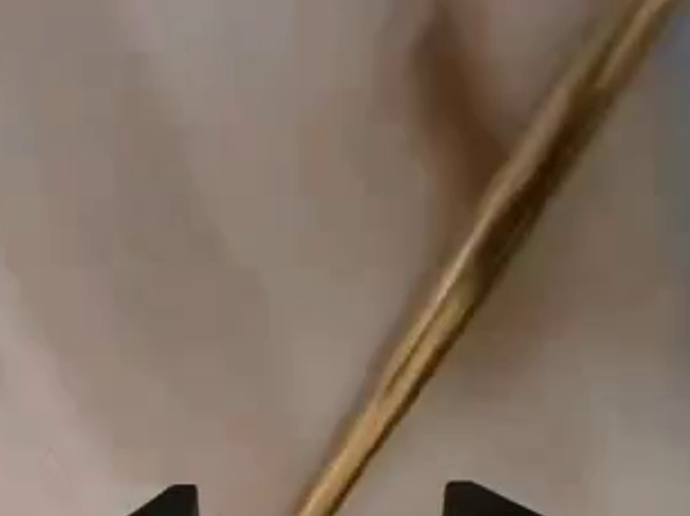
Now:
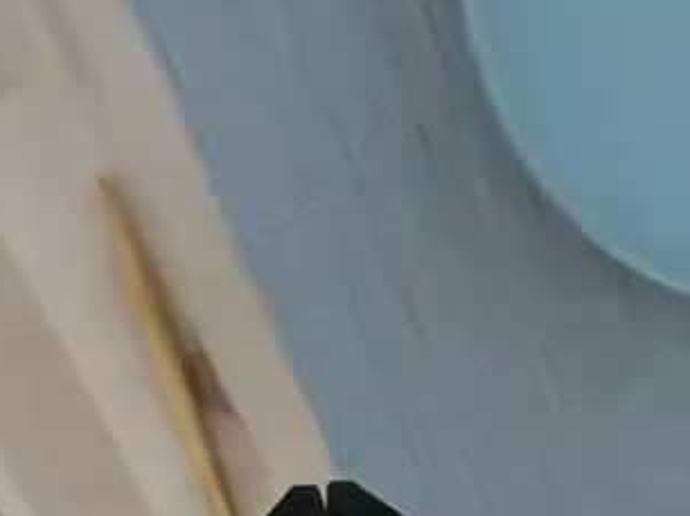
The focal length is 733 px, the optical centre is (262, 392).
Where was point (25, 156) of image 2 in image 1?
out of view
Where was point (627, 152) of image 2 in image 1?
out of view
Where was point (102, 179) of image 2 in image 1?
out of view
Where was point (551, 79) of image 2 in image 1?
out of view
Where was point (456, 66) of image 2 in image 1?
out of view
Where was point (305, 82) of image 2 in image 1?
out of view
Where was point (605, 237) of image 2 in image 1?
out of view
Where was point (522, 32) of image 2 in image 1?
out of view
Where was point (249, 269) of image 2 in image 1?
out of view
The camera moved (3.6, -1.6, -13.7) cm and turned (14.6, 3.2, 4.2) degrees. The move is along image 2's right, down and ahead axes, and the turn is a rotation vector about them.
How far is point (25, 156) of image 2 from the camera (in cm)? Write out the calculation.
Same point in image 1: out of view, so can't triangulate
Estimated depth ≈ 22.7 cm
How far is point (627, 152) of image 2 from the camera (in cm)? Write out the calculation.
Same point in image 1: out of view, so can't triangulate
Estimated depth ≈ 19.1 cm
